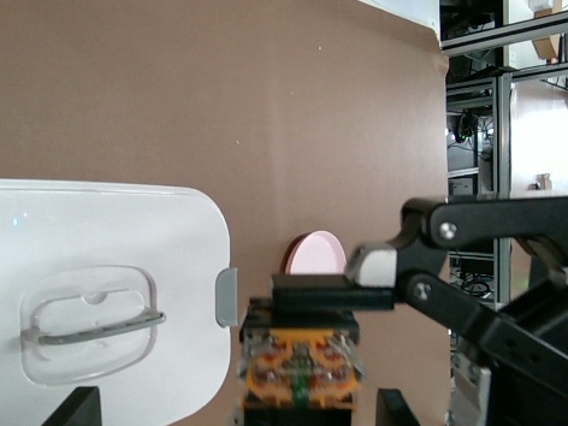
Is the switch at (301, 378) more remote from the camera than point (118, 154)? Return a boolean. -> false
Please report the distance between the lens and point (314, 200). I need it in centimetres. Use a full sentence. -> Point (314, 200) is at a depth of 88.7 cm.
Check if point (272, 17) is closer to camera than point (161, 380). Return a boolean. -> false
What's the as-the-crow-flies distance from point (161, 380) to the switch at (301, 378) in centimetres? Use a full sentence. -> Taking depth into account, point (161, 380) and the switch at (301, 378) are 33.8 cm apart.
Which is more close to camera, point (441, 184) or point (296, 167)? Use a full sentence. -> From the camera's viewpoint, the closer of point (441, 184) and point (296, 167) is point (296, 167).
